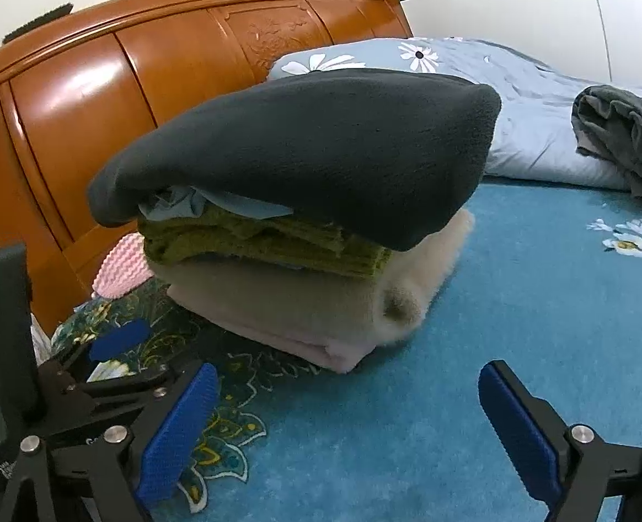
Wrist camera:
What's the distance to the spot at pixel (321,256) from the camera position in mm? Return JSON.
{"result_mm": 210}
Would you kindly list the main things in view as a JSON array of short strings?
["wooden headboard", "pale blue daisy bedding", "dark grey folded fabric", "olive green folded fabric", "beige folded fleece", "pink textured cloth", "dark green patterned cloth", "grey cloth at right", "blue bed cover", "black gripper jaws with blue pads"]
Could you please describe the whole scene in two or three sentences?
A stack of folded fabrics, with dark grey on top, olive green in the middle and beige at the bottom, sits on a bed with a blue cover. Behind it are a glossy brown wooden headboard and pale blue bedding with white daisies, with another grey cloth at the right. Two black gripper jaws with blue pads reach in from the lower left and lower right.
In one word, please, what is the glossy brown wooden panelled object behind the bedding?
Headboard
